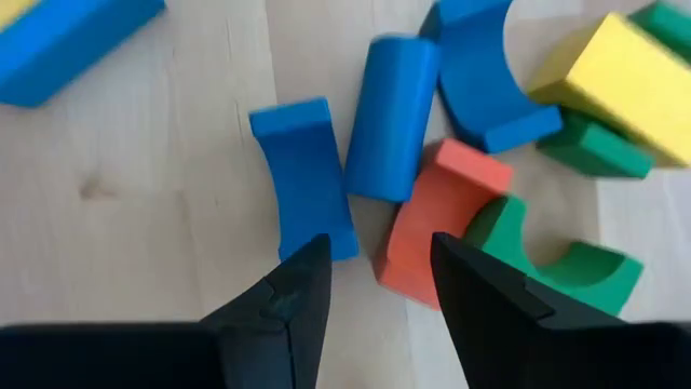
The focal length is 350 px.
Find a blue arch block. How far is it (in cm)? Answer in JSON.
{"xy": [500, 120], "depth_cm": 13.2}
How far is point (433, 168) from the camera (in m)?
0.13
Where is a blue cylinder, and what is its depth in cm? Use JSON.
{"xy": [402, 70], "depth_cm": 13.0}
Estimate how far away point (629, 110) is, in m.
0.13
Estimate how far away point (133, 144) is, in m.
0.15
